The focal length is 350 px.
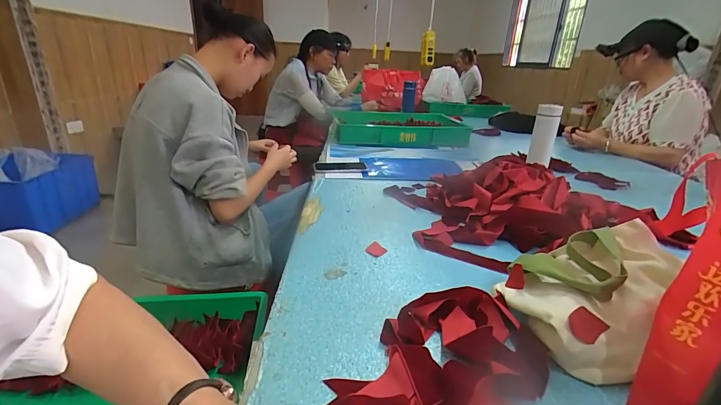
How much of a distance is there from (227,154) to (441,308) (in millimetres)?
614

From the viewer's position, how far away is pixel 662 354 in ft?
1.045

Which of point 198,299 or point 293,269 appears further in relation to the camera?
point 198,299

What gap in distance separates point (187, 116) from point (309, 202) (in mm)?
329

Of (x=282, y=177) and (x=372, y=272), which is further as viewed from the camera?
(x=282, y=177)

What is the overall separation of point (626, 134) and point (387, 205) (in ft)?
3.935

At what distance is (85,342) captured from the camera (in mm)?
265

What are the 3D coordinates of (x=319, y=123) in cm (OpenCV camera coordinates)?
(-24.3, -46.2, 207.1)

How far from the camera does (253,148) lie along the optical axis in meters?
1.088

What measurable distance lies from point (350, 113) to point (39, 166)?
6.369ft

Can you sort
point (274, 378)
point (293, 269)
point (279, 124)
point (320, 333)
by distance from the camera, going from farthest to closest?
point (279, 124)
point (293, 269)
point (320, 333)
point (274, 378)

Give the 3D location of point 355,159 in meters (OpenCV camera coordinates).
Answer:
(-0.017, -0.141, 1.168)

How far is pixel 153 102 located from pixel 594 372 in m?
0.945

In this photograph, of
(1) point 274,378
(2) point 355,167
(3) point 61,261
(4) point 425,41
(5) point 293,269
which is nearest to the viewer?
(3) point 61,261

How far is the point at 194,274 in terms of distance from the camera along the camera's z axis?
2.858 feet

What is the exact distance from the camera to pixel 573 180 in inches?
41.62

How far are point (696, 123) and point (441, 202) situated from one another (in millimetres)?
1136

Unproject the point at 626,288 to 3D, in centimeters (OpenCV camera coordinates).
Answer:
(31.0, 10.0, 41.2)

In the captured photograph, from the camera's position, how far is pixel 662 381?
0.315 metres

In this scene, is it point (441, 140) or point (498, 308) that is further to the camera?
point (441, 140)

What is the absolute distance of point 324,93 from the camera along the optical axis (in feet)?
7.836

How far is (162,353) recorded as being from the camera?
0.263 meters

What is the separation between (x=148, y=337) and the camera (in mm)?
273
